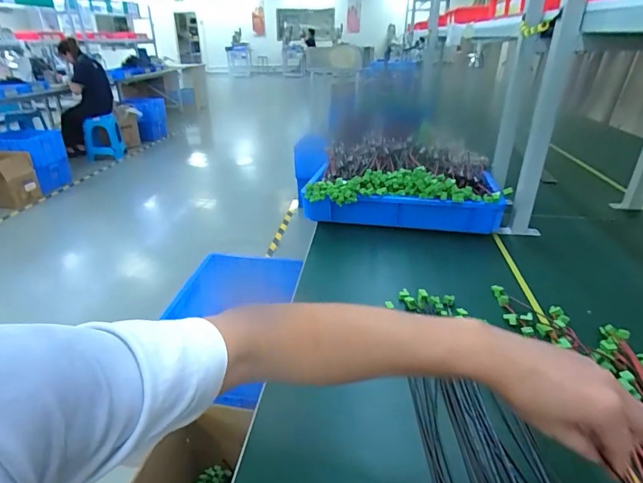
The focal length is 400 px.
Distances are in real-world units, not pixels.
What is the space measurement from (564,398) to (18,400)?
1.242 ft

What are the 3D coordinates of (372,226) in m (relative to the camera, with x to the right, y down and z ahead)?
(0.118, -0.033, 0.951)

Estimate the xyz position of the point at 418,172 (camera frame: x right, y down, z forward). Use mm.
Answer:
(205, -145, 873)

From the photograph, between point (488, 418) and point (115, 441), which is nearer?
point (115, 441)

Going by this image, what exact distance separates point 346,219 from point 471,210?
0.876 feet

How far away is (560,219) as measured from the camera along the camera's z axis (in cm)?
93.4

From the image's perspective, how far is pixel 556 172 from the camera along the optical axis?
4.082 feet

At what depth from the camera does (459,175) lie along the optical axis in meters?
0.961

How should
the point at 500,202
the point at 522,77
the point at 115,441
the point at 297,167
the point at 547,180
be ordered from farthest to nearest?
the point at 297,167
the point at 547,180
the point at 522,77
the point at 500,202
the point at 115,441

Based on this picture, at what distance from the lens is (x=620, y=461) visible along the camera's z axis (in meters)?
0.349

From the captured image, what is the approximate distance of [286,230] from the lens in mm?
2772

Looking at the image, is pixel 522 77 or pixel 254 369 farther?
pixel 522 77

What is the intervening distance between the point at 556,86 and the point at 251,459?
32.94 inches

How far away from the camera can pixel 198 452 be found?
1.012m

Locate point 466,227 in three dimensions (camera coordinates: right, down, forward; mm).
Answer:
(317, -30, 906)

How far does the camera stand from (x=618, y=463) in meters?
0.349

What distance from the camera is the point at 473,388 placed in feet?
1.648

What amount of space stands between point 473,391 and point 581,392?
0.180 metres

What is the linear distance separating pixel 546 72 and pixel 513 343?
660 mm

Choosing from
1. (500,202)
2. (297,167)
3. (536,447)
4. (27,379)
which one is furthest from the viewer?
(297,167)

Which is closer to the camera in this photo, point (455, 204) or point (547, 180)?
point (455, 204)

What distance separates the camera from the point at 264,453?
421mm

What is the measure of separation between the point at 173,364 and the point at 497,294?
579 millimetres
